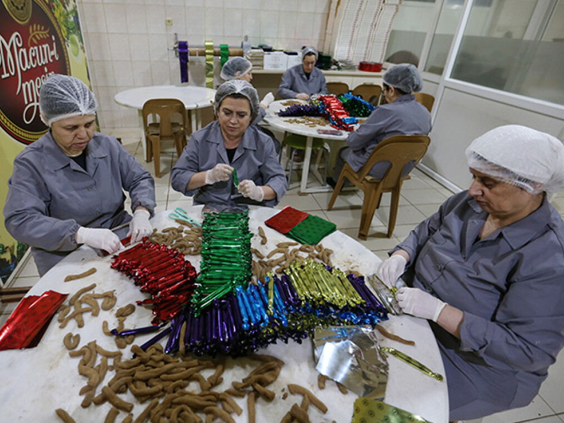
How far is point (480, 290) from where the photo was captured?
1378mm

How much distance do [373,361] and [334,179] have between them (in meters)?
3.62

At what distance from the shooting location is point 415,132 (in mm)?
3209

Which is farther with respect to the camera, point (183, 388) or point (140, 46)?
point (140, 46)

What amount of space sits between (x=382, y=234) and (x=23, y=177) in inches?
128

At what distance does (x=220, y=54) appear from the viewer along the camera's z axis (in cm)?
518

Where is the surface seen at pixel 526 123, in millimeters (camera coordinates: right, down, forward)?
(2713, -988, 3817)

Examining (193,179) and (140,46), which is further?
(140,46)

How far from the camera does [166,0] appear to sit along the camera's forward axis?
497cm

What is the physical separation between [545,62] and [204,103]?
4003mm

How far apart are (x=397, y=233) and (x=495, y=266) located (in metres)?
2.41

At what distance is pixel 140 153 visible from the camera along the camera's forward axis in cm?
498

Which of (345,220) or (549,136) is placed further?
(345,220)

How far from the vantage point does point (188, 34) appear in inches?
209

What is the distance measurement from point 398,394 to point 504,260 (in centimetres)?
66

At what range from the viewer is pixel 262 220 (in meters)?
1.85

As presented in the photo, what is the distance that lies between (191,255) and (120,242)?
377 millimetres

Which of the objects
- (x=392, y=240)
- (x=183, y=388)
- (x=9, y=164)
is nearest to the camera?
(x=183, y=388)

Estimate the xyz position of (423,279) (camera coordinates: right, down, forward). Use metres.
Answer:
(0.66, 0.32, 1.58)

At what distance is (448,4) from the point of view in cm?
465

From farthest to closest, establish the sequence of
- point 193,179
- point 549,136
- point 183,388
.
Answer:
point 193,179
point 549,136
point 183,388

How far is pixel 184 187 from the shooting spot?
2099 millimetres

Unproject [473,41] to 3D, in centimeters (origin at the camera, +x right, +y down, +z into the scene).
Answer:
(248, -224, 437)
